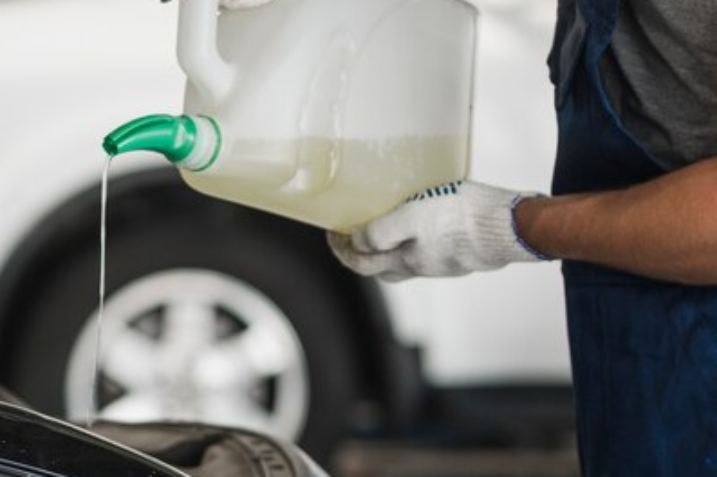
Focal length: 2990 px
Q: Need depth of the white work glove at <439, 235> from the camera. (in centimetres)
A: approx. 292.0 centimetres
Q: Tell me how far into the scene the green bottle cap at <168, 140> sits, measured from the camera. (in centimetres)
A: approx. 284.0 centimetres
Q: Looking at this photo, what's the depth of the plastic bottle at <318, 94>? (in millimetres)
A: approx. 2949 millimetres
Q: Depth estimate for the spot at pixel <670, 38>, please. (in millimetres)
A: approx. 2825 millimetres
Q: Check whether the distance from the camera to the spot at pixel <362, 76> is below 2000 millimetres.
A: no
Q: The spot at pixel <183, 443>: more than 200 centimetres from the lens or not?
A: yes
